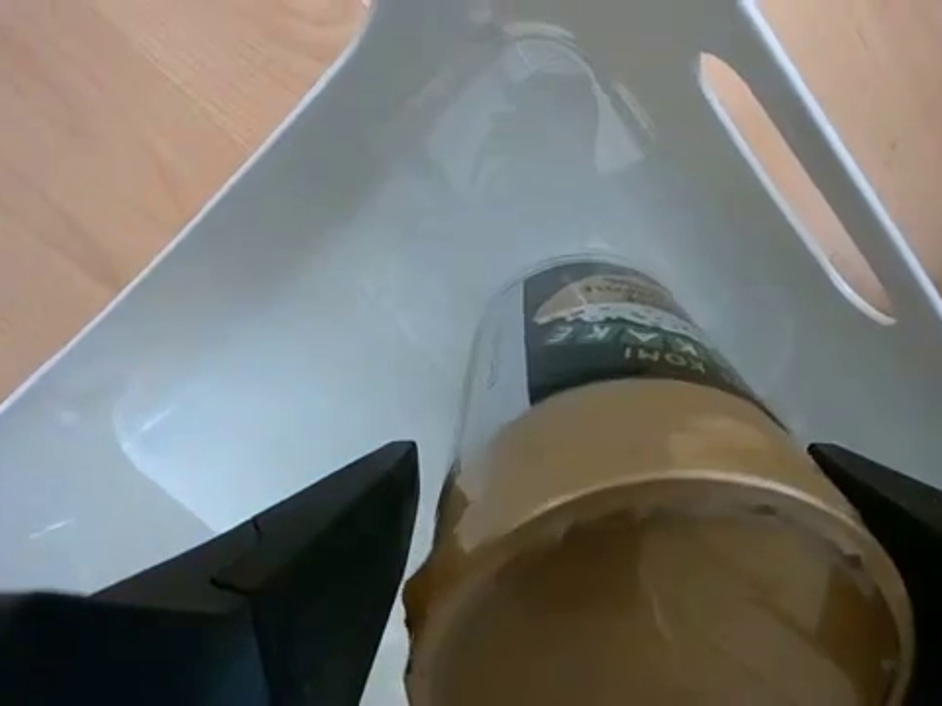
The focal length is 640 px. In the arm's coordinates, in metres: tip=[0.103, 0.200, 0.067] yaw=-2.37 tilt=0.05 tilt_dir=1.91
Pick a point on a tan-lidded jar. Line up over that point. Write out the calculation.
Tan-lidded jar: pixel (658, 569)
Spot straight below the gripper: (613, 462)
Offset right in the image: about 0.002 m
Offset up in the image: about 0.009 m (as if seen from straight overhead; perspective puts the point's pixel below the landing spot)
Image right, in the arm's axes = (cos(yaw), sin(yaw)) = (cos(-2.37), sin(-2.37)) = (-0.717, -0.697)
Image up, in the arm's axes = (-sin(yaw), cos(yaw)) = (0.697, -0.717)
Move = offset right * image right + offset up * image up = 0.002 * (-0.717, -0.697) + 0.009 * (0.697, -0.717) = (0.005, -0.008) m
Goal = tip + move = (0.103, 0.200) + (0.005, -0.008) = (0.108, 0.192) m
Distance to move = sqrt(0.005^2 + (-0.008)^2) = 0.009 m
Lined up before moving (within 0.02 m)? 0.009 < 0.02, so yes
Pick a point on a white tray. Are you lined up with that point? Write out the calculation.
White tray: pixel (511, 138)
Spot straight below the gripper: (613, 462)
Offset right in the image: about -0.023 m
Offset up in the image: about 0.047 m
Image right, in the arm's axes = (cos(yaw), sin(yaw)) = (cos(-2.37), sin(-2.37)) = (-0.717, -0.697)
Image up, in the arm's axes = (-sin(yaw), cos(yaw)) = (0.697, -0.717)
Move = offset right * image right + offset up * image up = -0.023 * (-0.717, -0.697) + 0.047 * (0.697, -0.717) = (0.049, -0.018) m
Goal = tip + move = (0.103, 0.200) + (0.049, -0.018) = (0.152, 0.182) m
Distance to move = sqrt(0.049^2 + (-0.018)^2) = 0.052 m
Lined up (within 0.02 m)? 0.052 >= 0.02, so no
